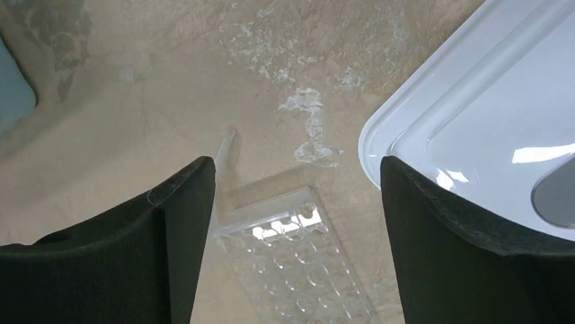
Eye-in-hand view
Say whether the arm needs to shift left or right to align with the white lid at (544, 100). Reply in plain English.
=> To line up with the white lid at (544, 100), the gripper must shift right.
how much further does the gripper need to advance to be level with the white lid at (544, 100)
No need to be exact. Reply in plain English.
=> The forward offset of the white lid at (544, 100) from the gripper's fingertips along the approach axis is 6 cm.
